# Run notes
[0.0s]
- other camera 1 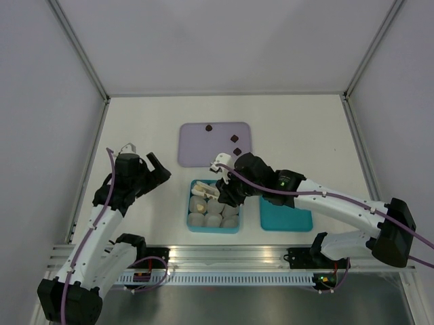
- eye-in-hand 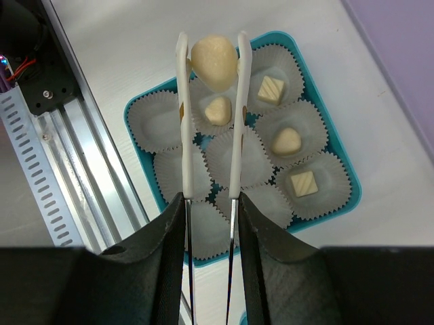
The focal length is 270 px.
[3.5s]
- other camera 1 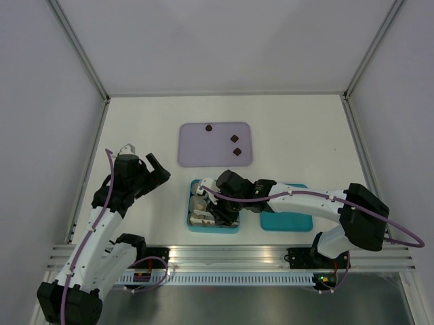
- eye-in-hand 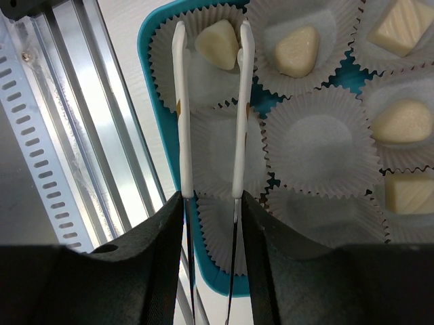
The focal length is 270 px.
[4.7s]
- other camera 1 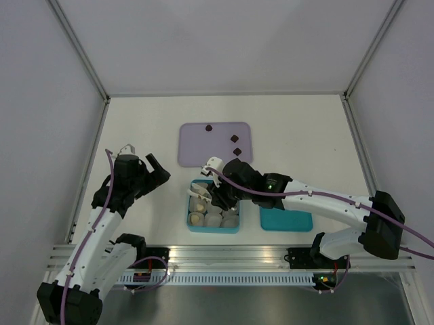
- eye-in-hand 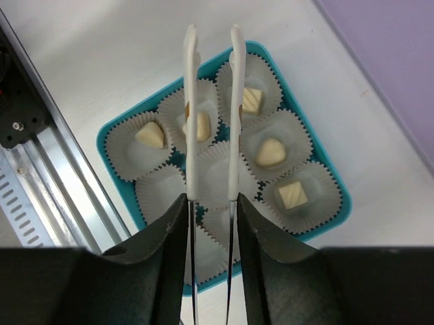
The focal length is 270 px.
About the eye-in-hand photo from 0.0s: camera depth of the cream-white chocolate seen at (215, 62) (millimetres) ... 157
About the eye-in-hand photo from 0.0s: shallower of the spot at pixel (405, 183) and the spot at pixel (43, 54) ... spot at pixel (405, 183)
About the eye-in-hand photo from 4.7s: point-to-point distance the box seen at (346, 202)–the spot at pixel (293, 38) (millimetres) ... 178
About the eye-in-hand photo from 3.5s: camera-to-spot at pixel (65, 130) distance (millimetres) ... 241
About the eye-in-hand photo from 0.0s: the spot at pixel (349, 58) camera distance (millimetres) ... 290
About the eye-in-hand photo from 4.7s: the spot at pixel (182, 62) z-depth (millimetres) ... 299
